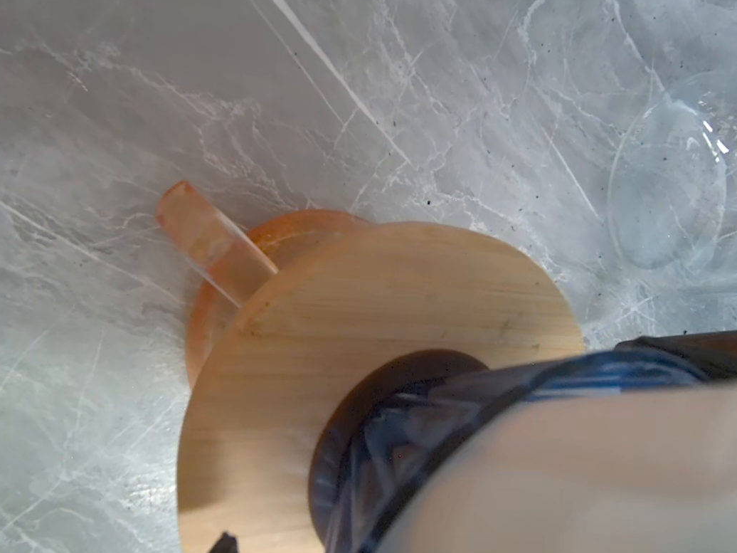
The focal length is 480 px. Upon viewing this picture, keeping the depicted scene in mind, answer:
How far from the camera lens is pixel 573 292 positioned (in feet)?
0.905

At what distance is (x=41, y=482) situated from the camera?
0.595 feet

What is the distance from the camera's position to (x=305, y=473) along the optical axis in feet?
0.371

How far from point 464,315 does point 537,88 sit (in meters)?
0.165

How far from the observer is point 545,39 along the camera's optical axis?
0.783 ft

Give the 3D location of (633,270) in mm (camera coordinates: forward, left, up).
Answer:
(293, -162, 3)

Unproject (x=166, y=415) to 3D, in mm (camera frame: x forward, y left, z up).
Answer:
(196, 83, -54)

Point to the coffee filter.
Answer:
(698, 500)

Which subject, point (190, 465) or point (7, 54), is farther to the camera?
point (7, 54)

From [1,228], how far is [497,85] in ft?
0.693

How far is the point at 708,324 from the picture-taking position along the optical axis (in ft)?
1.097

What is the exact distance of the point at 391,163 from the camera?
0.711 feet

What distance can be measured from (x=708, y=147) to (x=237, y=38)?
0.941ft

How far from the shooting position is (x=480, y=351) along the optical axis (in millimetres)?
127

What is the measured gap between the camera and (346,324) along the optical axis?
0.110 meters

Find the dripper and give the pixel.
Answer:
(366, 456)

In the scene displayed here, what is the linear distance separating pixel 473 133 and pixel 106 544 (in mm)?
233

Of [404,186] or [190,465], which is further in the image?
[404,186]

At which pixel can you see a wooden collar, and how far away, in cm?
[366, 314], 11.2 cm

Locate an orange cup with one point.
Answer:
[210, 241]

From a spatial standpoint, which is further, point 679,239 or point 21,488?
point 679,239
